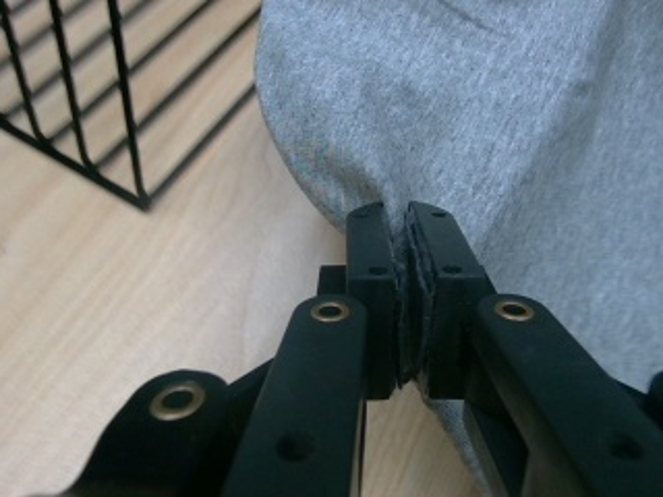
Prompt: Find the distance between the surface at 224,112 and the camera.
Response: About 21.9 centimeters

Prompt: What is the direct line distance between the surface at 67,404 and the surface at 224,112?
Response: About 13.8 centimeters

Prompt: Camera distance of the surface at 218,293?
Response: About 17.5 centimeters

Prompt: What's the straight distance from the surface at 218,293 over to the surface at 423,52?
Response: About 11.6 centimeters

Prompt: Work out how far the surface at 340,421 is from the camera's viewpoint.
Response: About 5.4 centimeters

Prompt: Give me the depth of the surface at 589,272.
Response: About 16.1 centimeters

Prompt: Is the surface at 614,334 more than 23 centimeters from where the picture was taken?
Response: No

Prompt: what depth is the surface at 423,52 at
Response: About 15.7 centimeters

